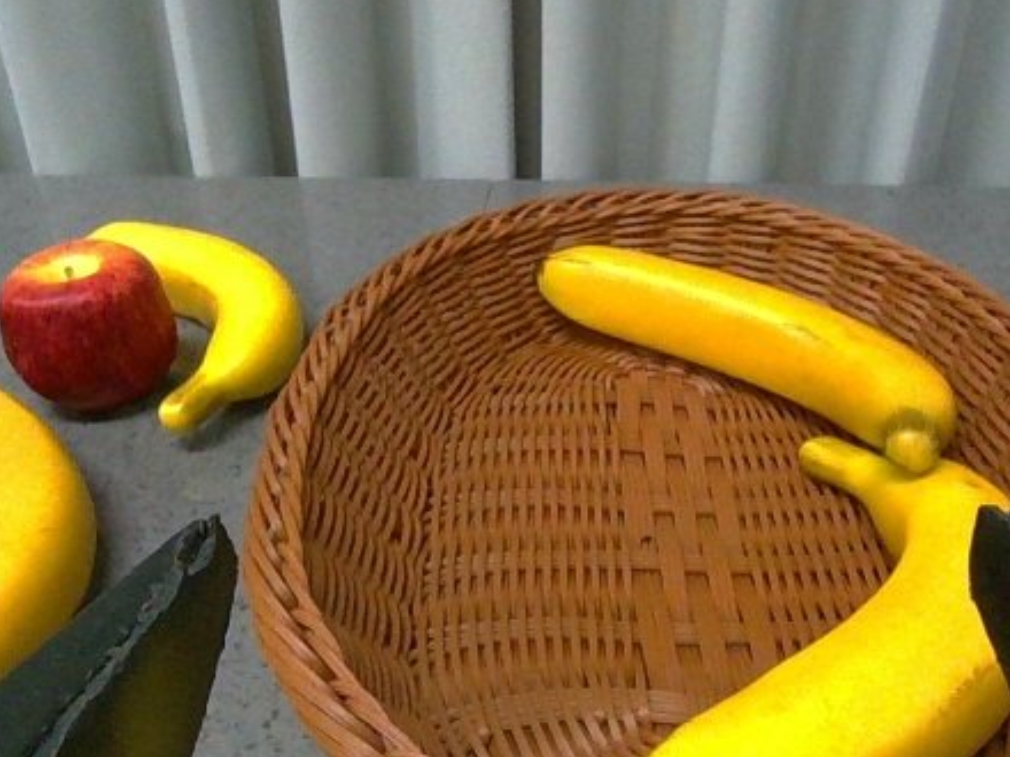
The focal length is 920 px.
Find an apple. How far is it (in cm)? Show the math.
Location: (90, 329)
Endpoints: (56, 244), (116, 405)
Size in pixels = sqrt((116 - 56)**2 + (405 - 244)**2) = 172 px
Physical size ~ 7.3 cm
Distance = focal length * physical size / size in pixels = 920 * 7.3 / 172 = 39.0 cm
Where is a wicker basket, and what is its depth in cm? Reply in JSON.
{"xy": [533, 535], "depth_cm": 30.9}
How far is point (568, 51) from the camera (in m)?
0.60
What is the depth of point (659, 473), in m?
0.34
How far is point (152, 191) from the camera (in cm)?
62.2
